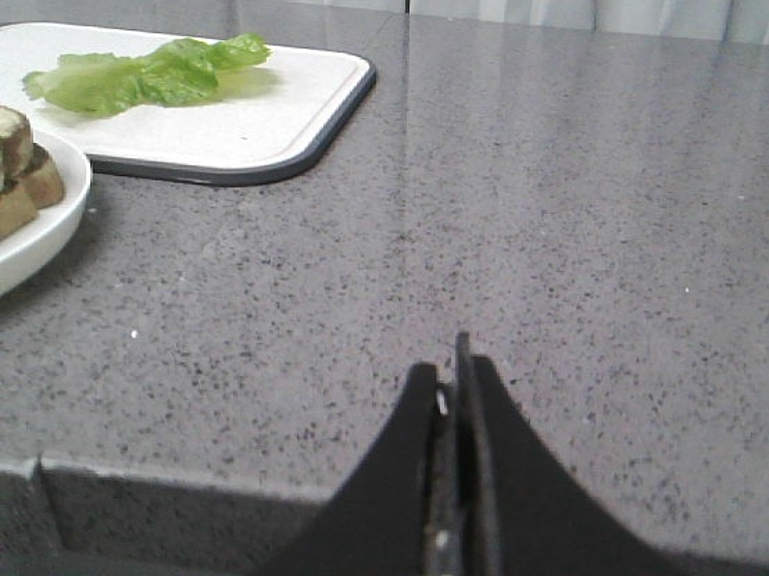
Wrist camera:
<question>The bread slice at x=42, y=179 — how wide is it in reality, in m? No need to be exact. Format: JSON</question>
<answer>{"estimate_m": 0.02}</answer>
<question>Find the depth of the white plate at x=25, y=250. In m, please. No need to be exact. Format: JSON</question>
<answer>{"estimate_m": 0.25}</answer>
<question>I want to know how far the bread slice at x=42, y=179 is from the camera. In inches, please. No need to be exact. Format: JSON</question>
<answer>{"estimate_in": 12}</answer>
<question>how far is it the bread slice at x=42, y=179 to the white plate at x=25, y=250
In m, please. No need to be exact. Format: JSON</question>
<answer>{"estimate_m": 0.07}</answer>
